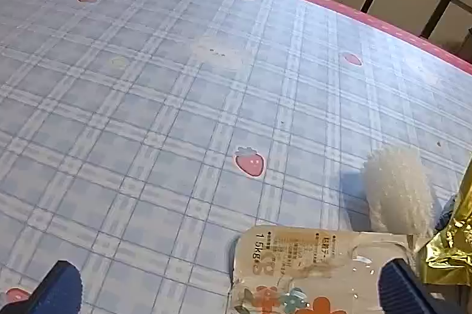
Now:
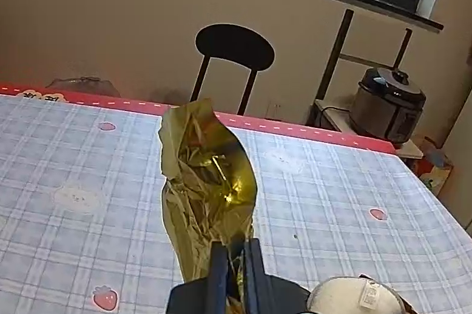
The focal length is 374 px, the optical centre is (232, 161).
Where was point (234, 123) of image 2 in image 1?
[372, 24]
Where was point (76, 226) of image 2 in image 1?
[215, 80]
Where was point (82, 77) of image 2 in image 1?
out of view
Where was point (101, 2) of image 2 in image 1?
out of view
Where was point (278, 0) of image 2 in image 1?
out of view
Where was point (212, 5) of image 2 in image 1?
out of view
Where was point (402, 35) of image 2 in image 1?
out of view
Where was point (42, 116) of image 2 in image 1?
out of view
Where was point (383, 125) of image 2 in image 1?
out of view
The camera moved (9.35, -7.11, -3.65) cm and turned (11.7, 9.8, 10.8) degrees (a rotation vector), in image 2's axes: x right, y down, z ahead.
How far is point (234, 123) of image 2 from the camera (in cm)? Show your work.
Same point in image 1: (372, 24)
Lens distortion: too large to triangulate
Estimated depth ≈ 66.1 cm
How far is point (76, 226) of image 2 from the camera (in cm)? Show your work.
Same point in image 1: (215, 80)
Lens distortion: too large to triangulate
Estimated depth ≈ 39.8 cm
